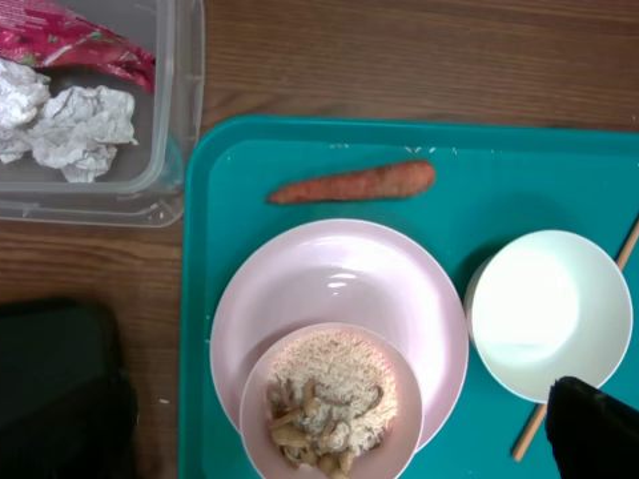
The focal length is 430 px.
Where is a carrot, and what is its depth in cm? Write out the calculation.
Pixel: (400, 180)
Opposite edges: (276, 203), (435, 173)
Size in pixels = sqrt((435 - 276)**2 + (203 - 173)**2) = 162 px
Real size ~ 11.8 cm
Distance = focal length * real size / size in pixels = 430 * 11.8 / 162 = 31.3 cm
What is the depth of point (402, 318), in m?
0.331
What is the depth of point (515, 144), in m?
0.347
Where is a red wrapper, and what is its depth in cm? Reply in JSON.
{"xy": [36, 33], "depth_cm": 28.3}
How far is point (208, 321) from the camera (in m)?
0.317
